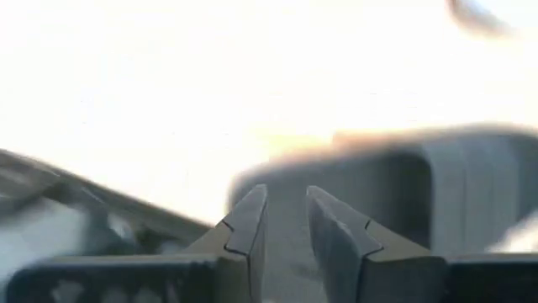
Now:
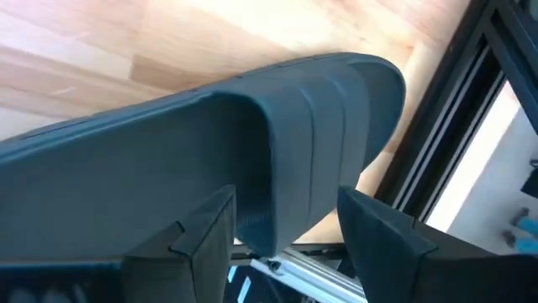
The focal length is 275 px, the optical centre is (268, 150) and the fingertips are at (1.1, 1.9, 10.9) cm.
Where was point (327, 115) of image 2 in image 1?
[479, 173]
